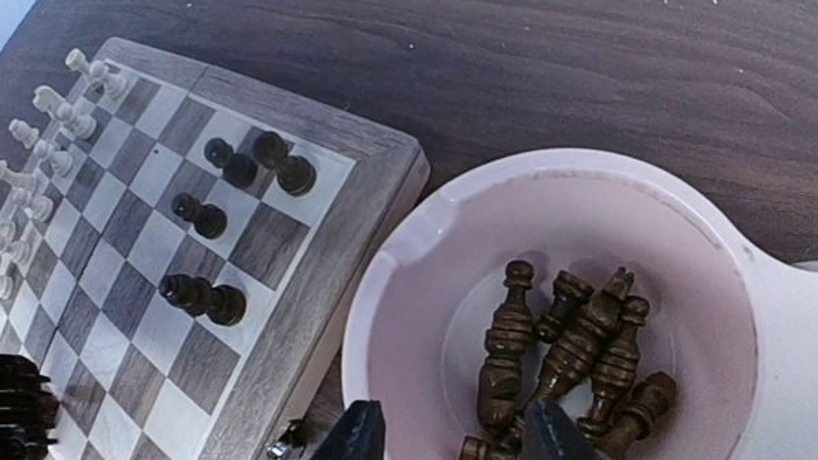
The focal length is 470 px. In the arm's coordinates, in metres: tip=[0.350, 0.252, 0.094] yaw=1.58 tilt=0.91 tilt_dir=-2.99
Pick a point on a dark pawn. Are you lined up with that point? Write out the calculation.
Dark pawn: at (208, 219)
Going straight down, the gripper lands at: (487, 414)
Error right in the picture ≈ -0.114 m
Error up in the picture ≈ 0.076 m
Picture right, in the arm's axes = (cos(yaw), sin(yaw)) = (cos(1.58), sin(1.58)) = (-0.009, 1.000)
Picture up, in the arm's axes = (-sin(yaw), cos(yaw)) = (-1.000, -0.009)
Move = error right × picture right + error up × picture up = -0.114 × (-0.009, 1.000) + 0.076 × (-1.000, -0.009) = (-0.075, -0.115) m
Target = tip + move = (0.350, 0.252) + (-0.075, -0.115) = (0.275, 0.137) m
Length of the move = √((-0.075)² + (-0.115)²) = 0.137 m
Lined up (within 0.02 m)? 0.137 ≥ 0.02, so no
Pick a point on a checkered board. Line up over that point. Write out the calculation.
Checkered board: at (141, 371)
Going straight down, the gripper lands at: (487, 414)
Error right in the picture ≈ -0.154 m
Error up in the picture ≈ 0.006 m
Picture right, in the arm's axes = (cos(yaw), sin(yaw)) = (cos(1.58), sin(1.58)) = (-0.009, 1.000)
Picture up, in the arm's axes = (-sin(yaw), cos(yaw)) = (-1.000, -0.009)
Move = error right × picture right + error up × picture up = -0.154 × (-0.009, 1.000) + 0.006 × (-1.000, -0.009) = (-0.005, -0.154) m
Target = tip + move = (0.350, 0.252) + (-0.005, -0.154) = (0.345, 0.098) m
Length of the move = √((-0.005)² + (-0.154)²) = 0.154 m
Lined up before the move (within 0.02 m)? 0.154 ≥ 0.02, so no
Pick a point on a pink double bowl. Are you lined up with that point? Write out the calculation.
Pink double bowl: at (765, 342)
Going straight down, the gripper lands at: (487, 414)
Error right in the picture ≈ 0.090 m
Error up in the picture ≈ 0.011 m
Picture right, in the arm's axes = (cos(yaw), sin(yaw)) = (cos(1.58), sin(1.58)) = (-0.009, 1.000)
Picture up, in the arm's axes = (-sin(yaw), cos(yaw)) = (-1.000, -0.009)
Move = error right × picture right + error up × picture up = 0.090 × (-0.009, 1.000) + 0.011 × (-1.000, -0.009) = (-0.012, 0.090) m
Target = tip + move = (0.350, 0.252) + (-0.012, 0.090) = (0.338, 0.342) m
Length of the move = √((-0.012)² + 0.090²) = 0.091 m
Lined up (within 0.02 m)? 0.091 ≥ 0.02, so no
